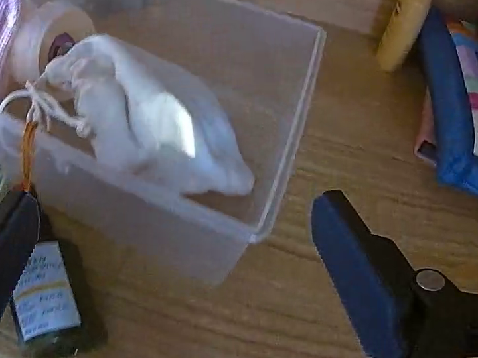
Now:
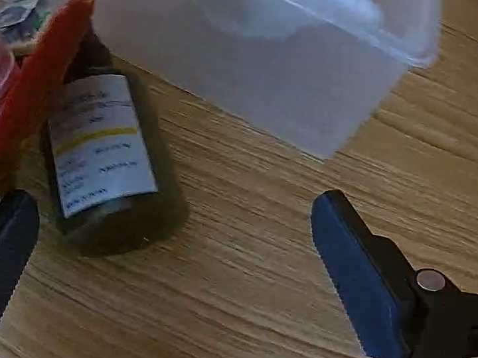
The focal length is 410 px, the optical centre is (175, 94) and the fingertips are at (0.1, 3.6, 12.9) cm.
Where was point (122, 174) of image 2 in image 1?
[58, 314]
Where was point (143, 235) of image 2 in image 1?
[78, 347]
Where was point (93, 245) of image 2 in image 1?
[44, 354]
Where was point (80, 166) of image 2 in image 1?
[31, 308]
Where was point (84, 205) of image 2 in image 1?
[35, 334]
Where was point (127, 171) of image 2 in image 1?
[61, 312]
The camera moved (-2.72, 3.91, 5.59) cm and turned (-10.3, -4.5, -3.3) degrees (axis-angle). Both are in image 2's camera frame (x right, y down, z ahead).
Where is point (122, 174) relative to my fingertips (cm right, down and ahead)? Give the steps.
Match in image 1: (58, 314)
Lens distortion: too large to triangulate
Depth ≈ 11.5 cm
Right of the camera = (x − centre x) × depth ÷ focal length = (122 − 175) × 11.5 ÷ 410 = -1.5 cm
Down from the camera = (y − centre y) × depth ÷ focal length = (174 − 94) × 11.5 ÷ 410 = 2.2 cm
From the fingertips = (right, down, depth) − fingertips = (-1.5, 2.2, 11.5) − (0.1, 3.6, 12.9) = (-1.6, -1.4, -1.4) cm
Would the fingertips close on that exact spot? maybe
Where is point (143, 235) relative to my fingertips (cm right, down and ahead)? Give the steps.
Match in image 1: (78, 347)
Lens distortion: too large to triangulate
Depth ≈ 12.8 cm
Right of the camera ≈ -1.0 cm
Down from the camera ≈ 4.6 cm
From the fingertips = (right, down, depth) − fingertips = (-1.0, 4.6, 12.8) − (0.1, 3.6, 12.9) = (-1.1, 1.0, -0.1) cm
Would the fingertips close on that exact spot? yes
